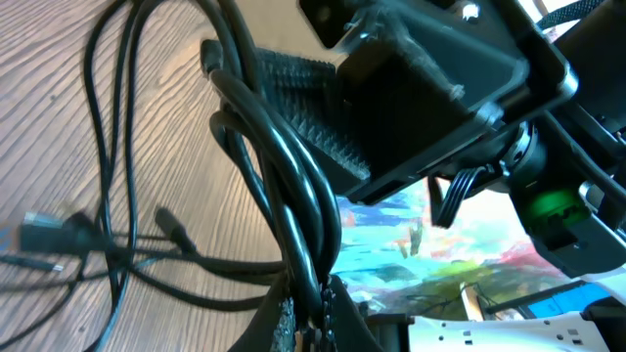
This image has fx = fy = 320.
The camera depth at point (542, 234) is 17.7 cm.
Of point (88, 83) and point (26, 97), the one farther from the camera is point (88, 83).
Point (591, 68) has a depth from the camera of 14.4 cm.
